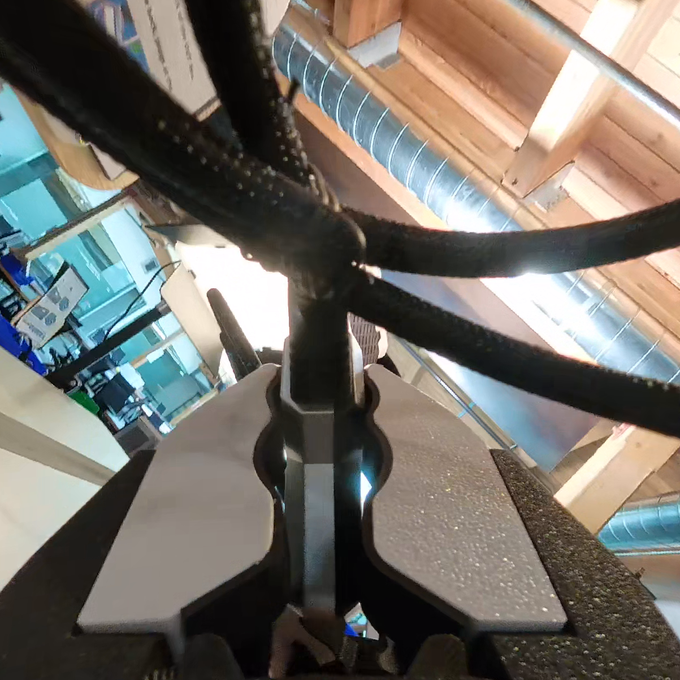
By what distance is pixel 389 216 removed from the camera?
2809mm

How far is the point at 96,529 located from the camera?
7.1cm

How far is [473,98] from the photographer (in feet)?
8.902

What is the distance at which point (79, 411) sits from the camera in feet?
1.943

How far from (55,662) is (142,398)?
5.217 m

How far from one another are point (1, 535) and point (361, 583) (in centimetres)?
22.1

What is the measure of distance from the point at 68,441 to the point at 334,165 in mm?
2751

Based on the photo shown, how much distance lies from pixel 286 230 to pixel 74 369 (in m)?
0.684

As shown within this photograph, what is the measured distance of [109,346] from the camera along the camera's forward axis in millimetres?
660

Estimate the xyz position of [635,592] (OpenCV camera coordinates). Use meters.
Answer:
(0.043, 0.037, 0.063)

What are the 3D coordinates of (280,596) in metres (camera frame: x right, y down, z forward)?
(-0.010, 0.044, 0.071)

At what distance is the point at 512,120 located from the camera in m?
2.597

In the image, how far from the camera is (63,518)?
0.285 meters

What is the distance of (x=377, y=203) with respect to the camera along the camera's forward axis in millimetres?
2837

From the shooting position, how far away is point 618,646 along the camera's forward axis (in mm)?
56

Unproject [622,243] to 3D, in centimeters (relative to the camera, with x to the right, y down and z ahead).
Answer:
(4.9, -1.6, 8.5)
